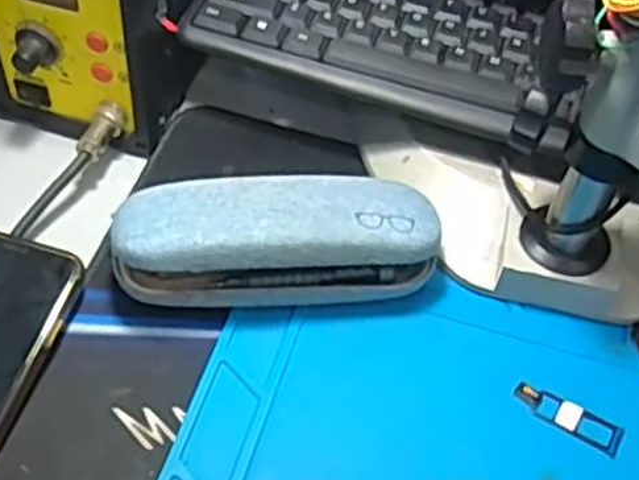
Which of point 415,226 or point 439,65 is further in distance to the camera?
point 439,65

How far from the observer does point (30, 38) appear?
43.2 centimetres

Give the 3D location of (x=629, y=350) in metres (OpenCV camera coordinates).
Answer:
(0.151, 0.054, 0.419)

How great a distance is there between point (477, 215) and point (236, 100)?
0.170 m

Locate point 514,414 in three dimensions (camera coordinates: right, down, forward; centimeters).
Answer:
(9.0, 8.1, 39.5)

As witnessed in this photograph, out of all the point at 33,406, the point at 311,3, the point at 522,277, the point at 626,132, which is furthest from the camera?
the point at 311,3

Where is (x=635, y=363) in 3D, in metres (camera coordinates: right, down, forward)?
(0.153, 0.060, 0.415)

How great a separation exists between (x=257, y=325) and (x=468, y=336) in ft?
0.341

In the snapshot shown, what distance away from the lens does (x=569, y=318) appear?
0.429 m

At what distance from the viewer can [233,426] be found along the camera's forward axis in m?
0.382

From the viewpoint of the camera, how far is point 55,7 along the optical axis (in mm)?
424

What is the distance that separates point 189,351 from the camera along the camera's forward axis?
1.329 ft

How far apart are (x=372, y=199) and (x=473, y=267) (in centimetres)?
6.7

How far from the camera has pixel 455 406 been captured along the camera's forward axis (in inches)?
15.55

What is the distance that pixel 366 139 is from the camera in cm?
49.0

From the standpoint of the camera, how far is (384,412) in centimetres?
39.1

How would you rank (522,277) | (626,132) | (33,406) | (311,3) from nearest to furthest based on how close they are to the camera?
(626,132), (33,406), (522,277), (311,3)

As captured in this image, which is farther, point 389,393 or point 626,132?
point 389,393

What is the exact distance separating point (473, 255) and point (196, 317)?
0.145 m

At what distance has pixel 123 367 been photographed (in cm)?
39.8

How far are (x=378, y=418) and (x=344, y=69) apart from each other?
0.186 m

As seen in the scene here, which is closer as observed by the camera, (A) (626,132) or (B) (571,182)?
(A) (626,132)

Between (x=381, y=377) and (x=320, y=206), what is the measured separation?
0.087m
